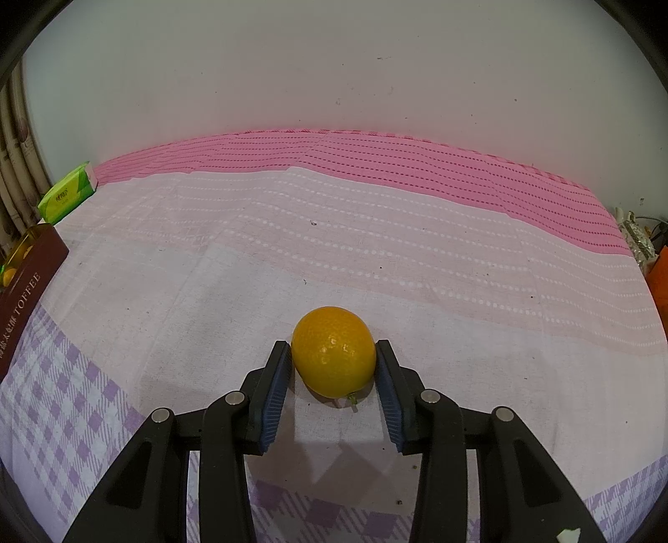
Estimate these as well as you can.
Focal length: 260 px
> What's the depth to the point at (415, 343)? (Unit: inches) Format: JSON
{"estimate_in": 5.1}
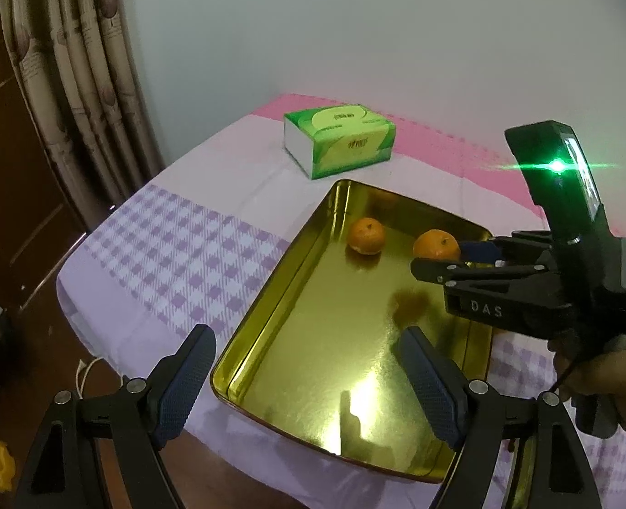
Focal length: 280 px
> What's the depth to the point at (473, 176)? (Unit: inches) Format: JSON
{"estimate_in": 15.2}
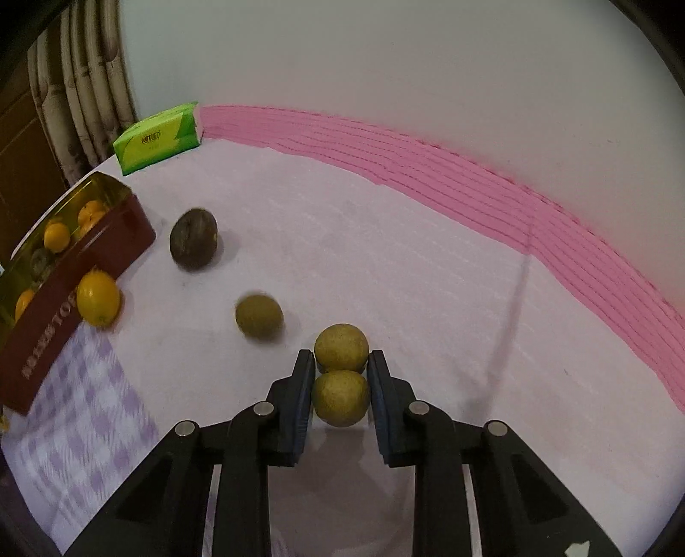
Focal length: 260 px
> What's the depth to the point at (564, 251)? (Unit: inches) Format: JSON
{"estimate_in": 7.5}
